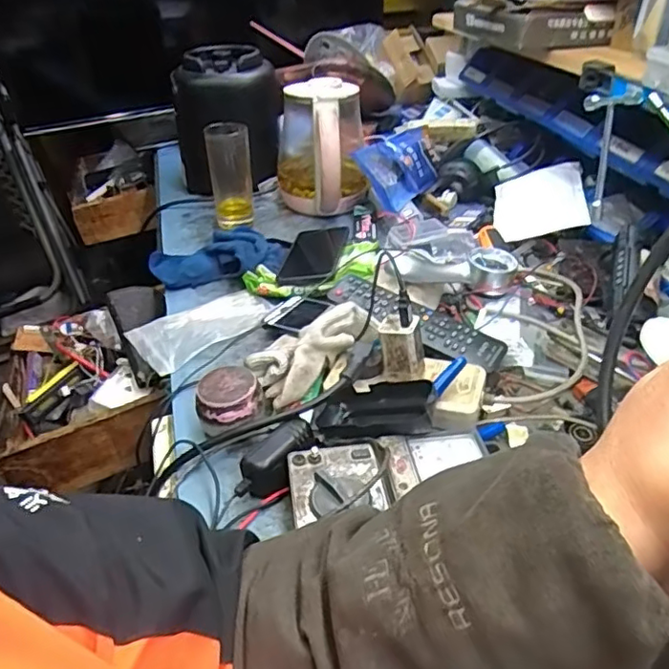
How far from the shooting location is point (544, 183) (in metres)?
0.928

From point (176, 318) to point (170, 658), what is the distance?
0.515 m

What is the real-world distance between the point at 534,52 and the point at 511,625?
0.809 m

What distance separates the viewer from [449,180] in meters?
1.024

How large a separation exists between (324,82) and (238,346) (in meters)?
0.502

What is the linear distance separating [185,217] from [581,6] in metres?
0.678

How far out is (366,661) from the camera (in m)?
0.250

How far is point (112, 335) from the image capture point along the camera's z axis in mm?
885

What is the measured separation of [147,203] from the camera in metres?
1.414

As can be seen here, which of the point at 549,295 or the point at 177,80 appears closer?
the point at 549,295

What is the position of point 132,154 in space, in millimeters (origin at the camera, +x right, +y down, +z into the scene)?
(-532, -474, 1558)

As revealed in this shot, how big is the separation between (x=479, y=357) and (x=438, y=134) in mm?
656

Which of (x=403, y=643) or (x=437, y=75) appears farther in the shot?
(x=437, y=75)

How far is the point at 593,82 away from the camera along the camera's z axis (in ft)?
2.352

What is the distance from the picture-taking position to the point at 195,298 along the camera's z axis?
0.808 meters

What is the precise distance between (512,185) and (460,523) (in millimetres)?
834

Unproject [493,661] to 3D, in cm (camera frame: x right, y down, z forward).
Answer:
(5.9, 12.1, 22.2)

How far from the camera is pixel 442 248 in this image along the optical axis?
0.829 m

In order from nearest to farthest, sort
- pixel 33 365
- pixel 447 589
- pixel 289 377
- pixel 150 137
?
1. pixel 447 589
2. pixel 289 377
3. pixel 33 365
4. pixel 150 137

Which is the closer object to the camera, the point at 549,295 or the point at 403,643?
the point at 403,643

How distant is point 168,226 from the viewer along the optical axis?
1.028 metres

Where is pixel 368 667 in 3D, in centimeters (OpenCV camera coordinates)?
(1.4, 13.8, 25.0)

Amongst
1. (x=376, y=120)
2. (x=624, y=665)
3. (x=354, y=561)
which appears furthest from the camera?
(x=376, y=120)
